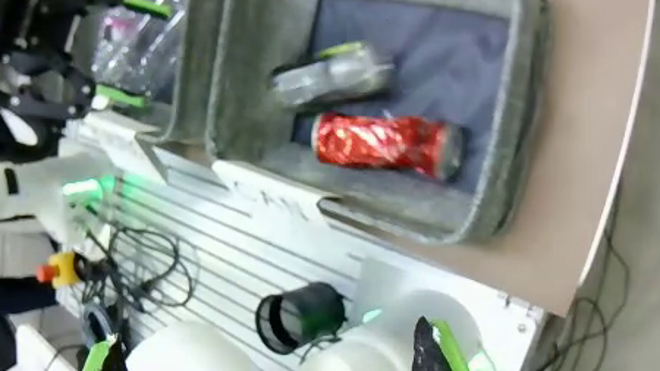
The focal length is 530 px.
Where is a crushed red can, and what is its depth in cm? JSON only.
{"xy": [420, 144], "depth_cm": 44.8}
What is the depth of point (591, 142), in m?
0.365
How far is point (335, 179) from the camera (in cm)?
51.9
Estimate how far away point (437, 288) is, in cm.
57.4
